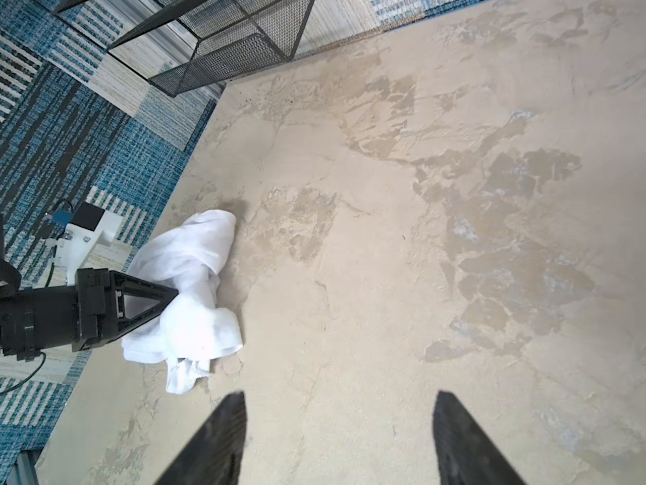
the spot at pixel (x=305, y=61) distance from lens: 21.0 inches
farther from camera (the spot at pixel (x=23, y=262) vs the cloth): the spot at pixel (x=23, y=262)
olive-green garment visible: no
